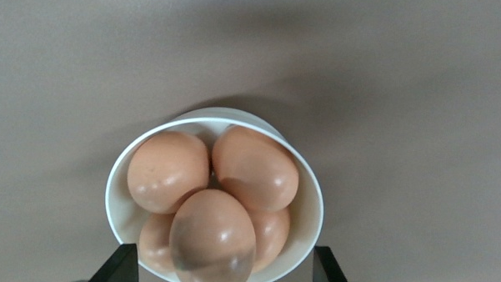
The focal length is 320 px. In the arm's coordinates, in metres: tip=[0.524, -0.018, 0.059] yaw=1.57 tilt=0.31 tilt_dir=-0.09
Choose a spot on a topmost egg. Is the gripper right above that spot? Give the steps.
Topmost egg: pixel (213, 244)
Going straight down, the gripper lands at: (228, 254)
Gap right in the picture ≈ -0.006 m
Gap up in the picture ≈ 0.014 m
Picture right, in the arm's axes = (cos(yaw), sin(yaw)) = (cos(1.57), sin(1.57)) = (0.001, 1.000)
Picture up, in the arm's axes = (-sin(yaw), cos(yaw)) = (-1.000, 0.001)
Move = gap right * picture right + gap up * picture up = -0.006 * (0.001, 1.000) + 0.014 * (-1.000, 0.001) = (-0.014, -0.006) m
New position = tip + move = (0.524, -0.018) + (-0.014, -0.006) = (0.510, -0.024) m
Distance to move = sqrt((-0.014)^2 + (-0.006)^2) = 0.015 m
Lined up (within 0.02 m)? 0.015 < 0.02, so yes
